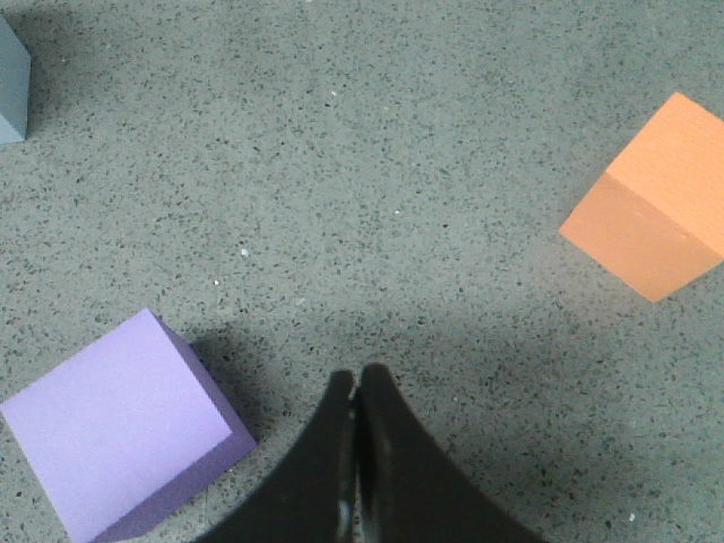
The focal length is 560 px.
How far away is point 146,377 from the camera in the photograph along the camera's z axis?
0.20 meters

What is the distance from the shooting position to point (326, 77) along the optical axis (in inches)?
13.15

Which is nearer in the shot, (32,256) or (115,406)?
(115,406)

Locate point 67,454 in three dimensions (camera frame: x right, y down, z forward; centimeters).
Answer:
(-10.1, 6.8, 19.5)

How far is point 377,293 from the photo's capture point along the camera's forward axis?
28.4 cm

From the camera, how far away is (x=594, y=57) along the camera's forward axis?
0.34 meters

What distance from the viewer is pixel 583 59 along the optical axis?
1.129 feet

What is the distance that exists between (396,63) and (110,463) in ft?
0.86

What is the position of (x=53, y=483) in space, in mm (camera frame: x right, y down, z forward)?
(-104, 77, 192)

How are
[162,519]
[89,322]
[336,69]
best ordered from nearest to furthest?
[162,519] < [89,322] < [336,69]

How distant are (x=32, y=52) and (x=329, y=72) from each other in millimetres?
178

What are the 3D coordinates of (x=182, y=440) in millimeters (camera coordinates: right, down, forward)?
(-62, 64, 198)

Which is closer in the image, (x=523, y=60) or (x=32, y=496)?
(x=32, y=496)

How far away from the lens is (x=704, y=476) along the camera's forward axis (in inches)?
10.03

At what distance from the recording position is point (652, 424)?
0.26 meters

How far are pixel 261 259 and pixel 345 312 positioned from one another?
52mm

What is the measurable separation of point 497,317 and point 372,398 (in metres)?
0.19

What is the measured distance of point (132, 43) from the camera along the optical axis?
0.34 meters

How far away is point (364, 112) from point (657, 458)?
232mm

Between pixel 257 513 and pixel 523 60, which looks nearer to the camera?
pixel 257 513

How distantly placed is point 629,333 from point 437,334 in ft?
0.31

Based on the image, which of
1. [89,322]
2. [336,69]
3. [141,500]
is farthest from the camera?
[336,69]

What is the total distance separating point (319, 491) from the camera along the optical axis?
74 millimetres
